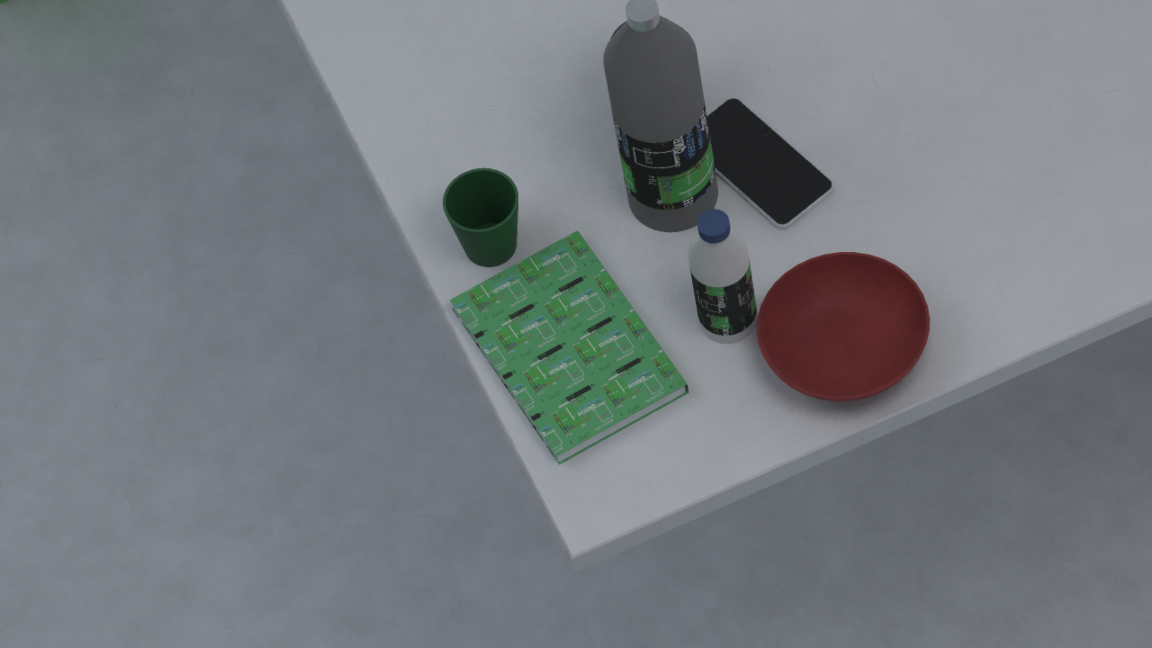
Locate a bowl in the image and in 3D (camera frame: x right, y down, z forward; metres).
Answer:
(843,326), at (0.254, 0.002, 4.950)

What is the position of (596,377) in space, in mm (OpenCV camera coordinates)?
(19, 51, 4934)

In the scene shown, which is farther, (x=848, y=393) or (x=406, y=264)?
(x=406, y=264)

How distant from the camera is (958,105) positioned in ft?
16.648

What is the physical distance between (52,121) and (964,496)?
3.803 ft

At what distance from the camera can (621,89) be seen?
4.844 meters

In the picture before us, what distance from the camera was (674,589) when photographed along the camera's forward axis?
18.136ft

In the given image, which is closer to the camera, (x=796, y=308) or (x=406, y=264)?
(x=796, y=308)

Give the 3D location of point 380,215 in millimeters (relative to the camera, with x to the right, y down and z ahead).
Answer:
(-219, -121, 5823)

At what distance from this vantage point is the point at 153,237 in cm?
584.1

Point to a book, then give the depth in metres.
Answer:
(569,346), 4.956 metres

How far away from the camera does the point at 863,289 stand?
495.8cm

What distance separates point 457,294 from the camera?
5021mm

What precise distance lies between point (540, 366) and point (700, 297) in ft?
0.558

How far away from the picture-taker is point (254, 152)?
588.7 cm

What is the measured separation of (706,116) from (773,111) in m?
0.163

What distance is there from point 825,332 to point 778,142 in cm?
22.1

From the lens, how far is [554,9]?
518.8 cm

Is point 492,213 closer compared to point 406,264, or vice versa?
point 492,213
